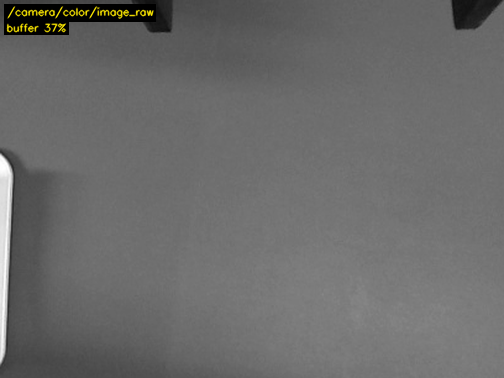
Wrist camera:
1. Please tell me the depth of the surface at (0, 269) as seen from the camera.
579 mm
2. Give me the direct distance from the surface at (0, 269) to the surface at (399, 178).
481 mm
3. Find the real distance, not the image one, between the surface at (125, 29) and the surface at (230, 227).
269 mm
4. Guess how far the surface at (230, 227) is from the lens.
565 mm
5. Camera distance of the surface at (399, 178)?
557 mm
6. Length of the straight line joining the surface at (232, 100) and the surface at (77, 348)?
341 mm
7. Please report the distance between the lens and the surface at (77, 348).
570 mm
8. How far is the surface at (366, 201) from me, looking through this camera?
558 mm
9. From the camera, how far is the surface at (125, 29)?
584 mm
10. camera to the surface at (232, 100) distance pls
573 mm
